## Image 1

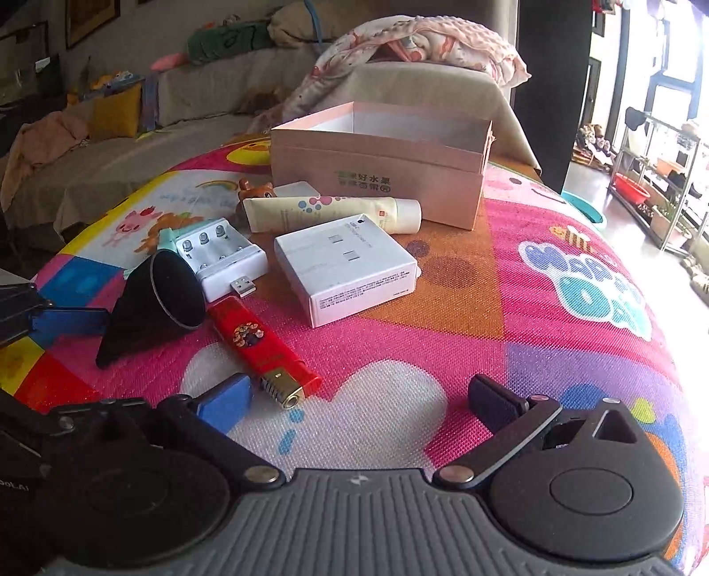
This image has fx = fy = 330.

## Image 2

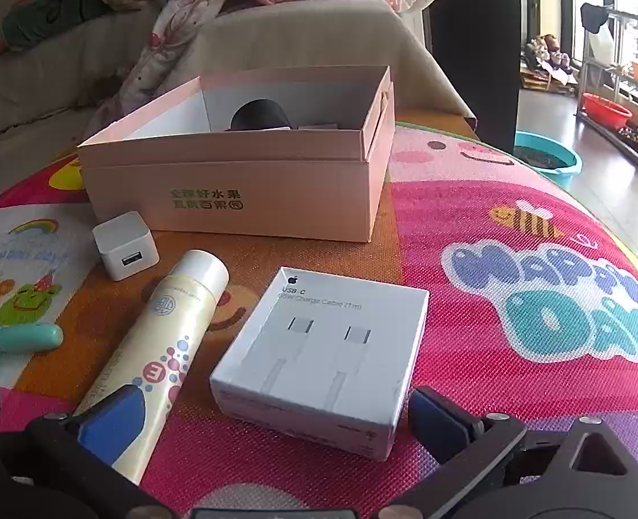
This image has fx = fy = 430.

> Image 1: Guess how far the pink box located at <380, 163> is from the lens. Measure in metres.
0.258m.
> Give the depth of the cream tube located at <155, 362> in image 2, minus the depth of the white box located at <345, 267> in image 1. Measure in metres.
-0.025m.
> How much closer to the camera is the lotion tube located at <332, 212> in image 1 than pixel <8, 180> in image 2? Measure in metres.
0.460m.
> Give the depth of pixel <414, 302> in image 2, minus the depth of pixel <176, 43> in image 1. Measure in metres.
-0.906m.
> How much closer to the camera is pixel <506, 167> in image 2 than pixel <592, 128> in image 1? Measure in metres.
2.083m.
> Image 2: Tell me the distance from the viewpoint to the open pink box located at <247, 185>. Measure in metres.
0.241m.
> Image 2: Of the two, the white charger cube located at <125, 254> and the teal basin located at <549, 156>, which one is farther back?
The teal basin.
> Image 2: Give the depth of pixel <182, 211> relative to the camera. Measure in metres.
0.263m.
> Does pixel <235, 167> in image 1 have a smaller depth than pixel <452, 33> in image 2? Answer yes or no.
Yes.
